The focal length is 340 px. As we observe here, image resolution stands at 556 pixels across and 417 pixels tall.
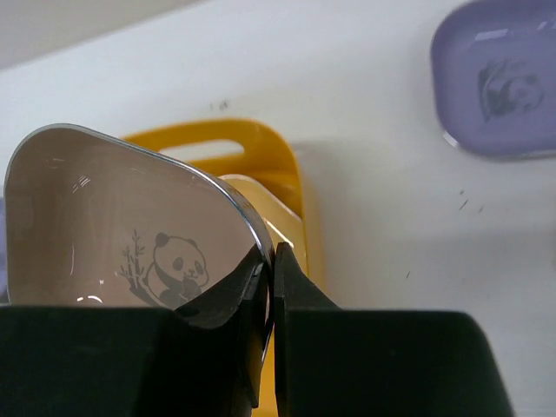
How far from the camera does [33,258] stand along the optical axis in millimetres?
174

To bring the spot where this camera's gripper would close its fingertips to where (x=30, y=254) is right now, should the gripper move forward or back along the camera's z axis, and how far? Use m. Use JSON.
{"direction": "forward", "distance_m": 0.024}

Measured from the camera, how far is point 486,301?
29.2 cm

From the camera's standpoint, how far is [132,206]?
0.545 ft

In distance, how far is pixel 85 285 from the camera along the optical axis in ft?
0.593

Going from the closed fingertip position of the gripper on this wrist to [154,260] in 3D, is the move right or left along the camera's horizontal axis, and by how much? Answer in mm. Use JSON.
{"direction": "left", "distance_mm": 59}

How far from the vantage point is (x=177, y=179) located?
0.514 ft

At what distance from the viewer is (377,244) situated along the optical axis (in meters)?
0.325

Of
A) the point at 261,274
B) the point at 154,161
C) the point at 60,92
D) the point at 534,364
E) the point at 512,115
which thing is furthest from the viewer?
the point at 60,92

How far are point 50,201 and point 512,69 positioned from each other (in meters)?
0.375

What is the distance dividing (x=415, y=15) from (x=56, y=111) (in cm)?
47.2

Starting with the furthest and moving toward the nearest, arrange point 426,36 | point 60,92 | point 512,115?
point 60,92 → point 426,36 → point 512,115

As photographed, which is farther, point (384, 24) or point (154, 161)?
point (384, 24)

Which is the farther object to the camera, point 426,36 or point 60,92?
point 60,92

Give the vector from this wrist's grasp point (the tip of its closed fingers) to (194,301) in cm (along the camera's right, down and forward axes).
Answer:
(-1.7, 0.4, -6.6)

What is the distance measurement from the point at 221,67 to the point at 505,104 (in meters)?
0.299

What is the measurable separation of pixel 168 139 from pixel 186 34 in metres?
0.208

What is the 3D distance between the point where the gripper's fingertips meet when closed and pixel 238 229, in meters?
0.018

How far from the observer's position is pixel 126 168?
16.3 cm

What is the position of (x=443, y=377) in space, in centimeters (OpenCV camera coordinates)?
(1.4, 1.5, 2.9)

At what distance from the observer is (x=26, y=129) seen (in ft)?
1.574

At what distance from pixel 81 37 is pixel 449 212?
509 millimetres

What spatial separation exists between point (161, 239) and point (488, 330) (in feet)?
0.919

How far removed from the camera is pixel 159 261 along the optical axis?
16.7 cm

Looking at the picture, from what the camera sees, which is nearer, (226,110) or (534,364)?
(534,364)

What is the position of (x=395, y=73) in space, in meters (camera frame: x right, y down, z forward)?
(0.110, -0.133, 0.340)

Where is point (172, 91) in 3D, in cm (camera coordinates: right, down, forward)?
(-13.9, -14.0, 41.5)
